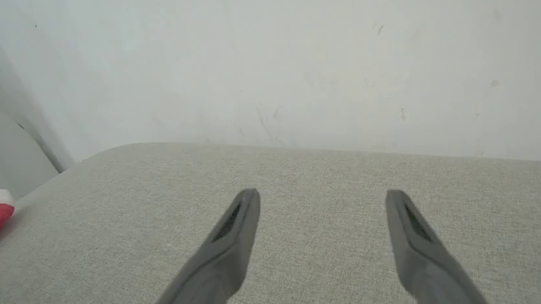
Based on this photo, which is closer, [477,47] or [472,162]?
[472,162]

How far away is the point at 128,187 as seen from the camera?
1.401ft

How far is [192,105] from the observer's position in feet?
2.221

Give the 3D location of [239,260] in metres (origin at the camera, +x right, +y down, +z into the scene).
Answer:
(-0.008, 0.028, 0.083)

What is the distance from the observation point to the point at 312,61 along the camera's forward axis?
1.615ft

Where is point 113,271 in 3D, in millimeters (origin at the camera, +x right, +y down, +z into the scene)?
(-129, 100, 286)

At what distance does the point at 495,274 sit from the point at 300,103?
40.6cm

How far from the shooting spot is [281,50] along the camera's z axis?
1.671 feet

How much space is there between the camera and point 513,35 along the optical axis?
340 millimetres

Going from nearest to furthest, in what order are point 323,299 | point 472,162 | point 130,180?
1. point 323,299
2. point 472,162
3. point 130,180

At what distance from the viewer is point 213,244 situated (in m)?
0.084

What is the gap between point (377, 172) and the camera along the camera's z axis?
335 mm

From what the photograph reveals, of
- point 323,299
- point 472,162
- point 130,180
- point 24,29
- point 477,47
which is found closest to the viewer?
point 323,299

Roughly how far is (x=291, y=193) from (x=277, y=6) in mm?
293

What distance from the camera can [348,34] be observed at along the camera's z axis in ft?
1.448

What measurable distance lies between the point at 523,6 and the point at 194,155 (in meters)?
0.458

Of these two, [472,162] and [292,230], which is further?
[472,162]

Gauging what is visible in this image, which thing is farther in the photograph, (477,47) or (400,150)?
(400,150)

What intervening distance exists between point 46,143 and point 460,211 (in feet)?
3.824

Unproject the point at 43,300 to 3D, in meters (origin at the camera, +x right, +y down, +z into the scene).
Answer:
(-0.180, 0.119, 0.279)

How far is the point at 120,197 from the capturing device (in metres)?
0.403

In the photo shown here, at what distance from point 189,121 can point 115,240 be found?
0.411m

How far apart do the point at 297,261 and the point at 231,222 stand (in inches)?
6.47
